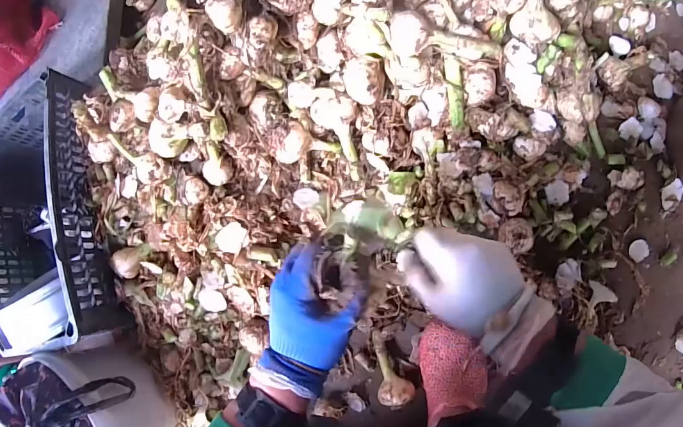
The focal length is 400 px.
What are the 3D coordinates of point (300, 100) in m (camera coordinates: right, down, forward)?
(-0.055, -0.147, 0.500)

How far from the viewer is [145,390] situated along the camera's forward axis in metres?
0.534

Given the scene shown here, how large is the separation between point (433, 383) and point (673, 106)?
60.3 centimetres

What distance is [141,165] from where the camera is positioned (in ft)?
1.662

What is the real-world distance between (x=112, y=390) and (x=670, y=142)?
3.124 ft

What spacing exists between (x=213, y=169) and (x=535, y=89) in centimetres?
44.5

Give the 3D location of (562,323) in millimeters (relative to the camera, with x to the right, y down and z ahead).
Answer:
(191, 98, 297)

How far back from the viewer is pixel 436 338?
1.691 ft

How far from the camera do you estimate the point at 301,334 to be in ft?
1.020

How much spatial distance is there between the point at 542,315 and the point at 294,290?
20.9 centimetres

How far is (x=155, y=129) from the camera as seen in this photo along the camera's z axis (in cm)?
49.0

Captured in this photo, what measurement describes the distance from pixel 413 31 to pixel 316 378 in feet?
1.161

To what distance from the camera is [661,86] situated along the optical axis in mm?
481

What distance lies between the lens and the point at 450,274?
32.4 cm

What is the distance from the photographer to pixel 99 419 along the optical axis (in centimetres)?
40.7

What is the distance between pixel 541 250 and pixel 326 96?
0.375 m

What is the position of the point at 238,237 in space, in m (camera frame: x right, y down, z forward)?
(-0.142, 0.033, 0.529)

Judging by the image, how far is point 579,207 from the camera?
0.507 m
